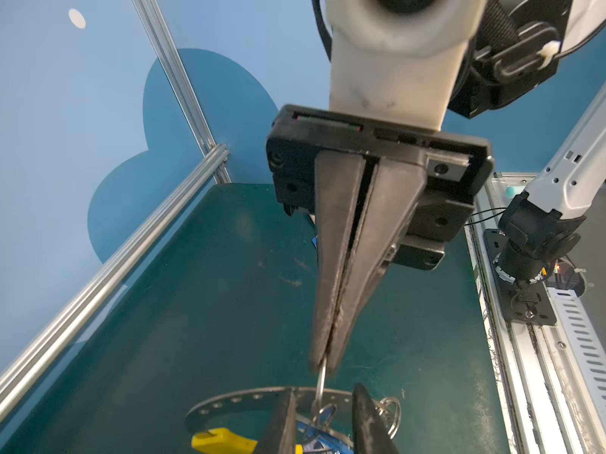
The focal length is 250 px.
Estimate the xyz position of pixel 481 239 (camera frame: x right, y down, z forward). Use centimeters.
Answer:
(36.3, 2.4, 48.6)

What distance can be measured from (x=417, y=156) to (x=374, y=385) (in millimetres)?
346

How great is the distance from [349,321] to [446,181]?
76mm

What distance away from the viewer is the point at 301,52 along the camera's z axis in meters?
0.568

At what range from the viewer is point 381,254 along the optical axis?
94 millimetres

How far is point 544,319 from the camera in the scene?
0.356m

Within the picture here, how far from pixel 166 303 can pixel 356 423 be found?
1.727 feet

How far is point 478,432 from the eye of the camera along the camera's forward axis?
288mm

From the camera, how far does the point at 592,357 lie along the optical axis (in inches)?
12.52

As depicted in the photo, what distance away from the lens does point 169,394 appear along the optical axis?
39.0 cm

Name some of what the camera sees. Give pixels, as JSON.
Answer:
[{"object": "key ring", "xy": [235, 399]}, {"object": "small split ring", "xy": [320, 383]}]

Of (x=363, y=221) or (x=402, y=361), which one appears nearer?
(x=363, y=221)

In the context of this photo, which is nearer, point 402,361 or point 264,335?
point 402,361

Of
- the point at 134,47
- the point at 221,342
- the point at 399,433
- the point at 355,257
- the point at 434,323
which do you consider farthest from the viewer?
the point at 134,47

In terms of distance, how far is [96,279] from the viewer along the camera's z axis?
1.634 ft

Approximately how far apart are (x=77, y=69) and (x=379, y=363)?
2.211 ft

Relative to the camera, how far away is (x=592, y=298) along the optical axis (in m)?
0.372

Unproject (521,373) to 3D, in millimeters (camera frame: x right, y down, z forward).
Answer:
(307, 192, 322)
